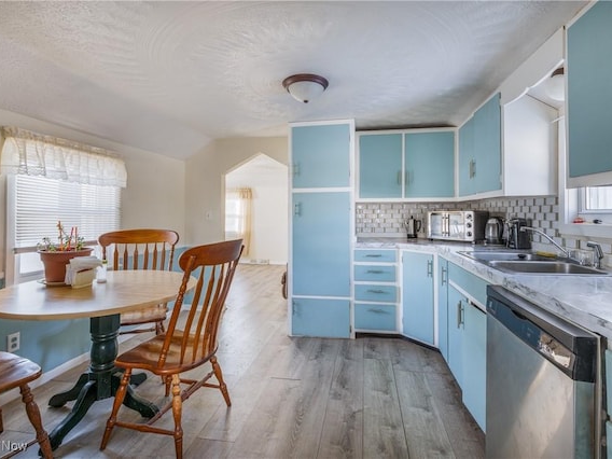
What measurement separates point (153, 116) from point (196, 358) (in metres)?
2.37

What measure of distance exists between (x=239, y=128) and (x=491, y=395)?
10.4ft

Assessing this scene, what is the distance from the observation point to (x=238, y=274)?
6.51m

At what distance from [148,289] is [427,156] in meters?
2.77

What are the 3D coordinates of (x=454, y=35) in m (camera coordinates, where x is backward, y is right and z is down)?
(-1.63, 0.79, -1.04)

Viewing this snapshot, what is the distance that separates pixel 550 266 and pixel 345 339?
1.82 meters

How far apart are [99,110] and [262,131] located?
155cm

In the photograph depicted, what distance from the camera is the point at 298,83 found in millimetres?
2078

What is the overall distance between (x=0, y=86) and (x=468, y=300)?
3.13 meters

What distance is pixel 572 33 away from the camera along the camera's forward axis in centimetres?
135

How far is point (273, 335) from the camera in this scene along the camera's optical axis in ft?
10.1

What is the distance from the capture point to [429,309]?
8.64 feet

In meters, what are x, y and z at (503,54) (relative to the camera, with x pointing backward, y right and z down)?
(-1.80, 1.17, -1.04)

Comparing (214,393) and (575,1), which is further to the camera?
(214,393)

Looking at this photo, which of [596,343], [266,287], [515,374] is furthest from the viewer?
[266,287]

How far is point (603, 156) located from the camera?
1.16 m

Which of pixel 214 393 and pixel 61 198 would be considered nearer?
pixel 214 393

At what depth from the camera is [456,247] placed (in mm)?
2410

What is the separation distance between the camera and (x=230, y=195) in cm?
802

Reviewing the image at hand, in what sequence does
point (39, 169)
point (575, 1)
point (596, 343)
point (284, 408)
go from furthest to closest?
1. point (39, 169)
2. point (284, 408)
3. point (575, 1)
4. point (596, 343)

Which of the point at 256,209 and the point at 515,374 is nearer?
the point at 515,374

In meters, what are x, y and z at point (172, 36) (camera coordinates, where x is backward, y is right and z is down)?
(-1.66, -0.71, -1.03)

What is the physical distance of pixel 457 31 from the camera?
5.26ft
